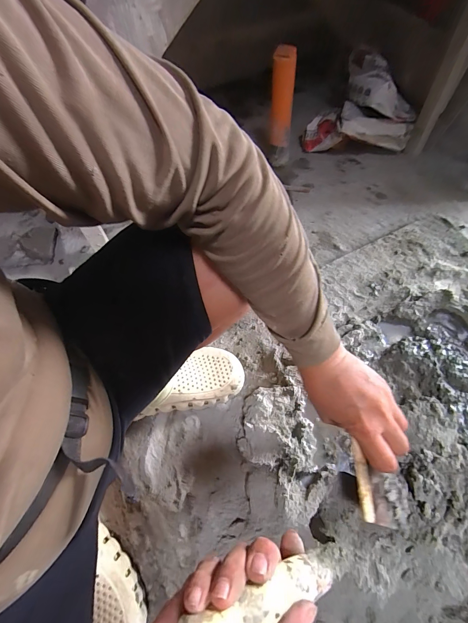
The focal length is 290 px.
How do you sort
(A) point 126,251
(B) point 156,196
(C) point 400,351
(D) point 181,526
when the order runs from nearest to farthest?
(B) point 156,196 → (A) point 126,251 → (D) point 181,526 → (C) point 400,351

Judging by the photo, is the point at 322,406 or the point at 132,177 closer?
the point at 132,177

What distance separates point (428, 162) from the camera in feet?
3.138

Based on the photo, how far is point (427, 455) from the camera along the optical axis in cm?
44.4

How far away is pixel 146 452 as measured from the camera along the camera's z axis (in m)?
0.539

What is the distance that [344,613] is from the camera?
16.85 inches

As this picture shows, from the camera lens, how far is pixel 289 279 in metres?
0.264

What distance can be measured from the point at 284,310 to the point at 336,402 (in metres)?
0.111

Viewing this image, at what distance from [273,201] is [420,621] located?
593 mm

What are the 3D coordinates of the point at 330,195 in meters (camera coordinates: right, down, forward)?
(0.300, -0.359, 0.907)

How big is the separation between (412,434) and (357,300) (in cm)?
31.7

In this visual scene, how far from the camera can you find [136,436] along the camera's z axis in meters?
0.560

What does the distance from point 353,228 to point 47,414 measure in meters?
0.833

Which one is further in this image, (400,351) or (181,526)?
(400,351)

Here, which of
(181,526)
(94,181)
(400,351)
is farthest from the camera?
(400,351)

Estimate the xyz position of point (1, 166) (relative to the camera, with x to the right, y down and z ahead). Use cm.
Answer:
(-9.6, -6.0, 12.1)

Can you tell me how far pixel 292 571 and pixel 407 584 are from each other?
1.079ft

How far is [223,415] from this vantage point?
56.0cm

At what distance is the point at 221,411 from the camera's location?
564 millimetres

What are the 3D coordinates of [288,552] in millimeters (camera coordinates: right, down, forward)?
(44, 196, 238)

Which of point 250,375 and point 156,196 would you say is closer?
point 156,196

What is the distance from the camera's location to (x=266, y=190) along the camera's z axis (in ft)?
0.724

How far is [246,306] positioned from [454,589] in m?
0.481
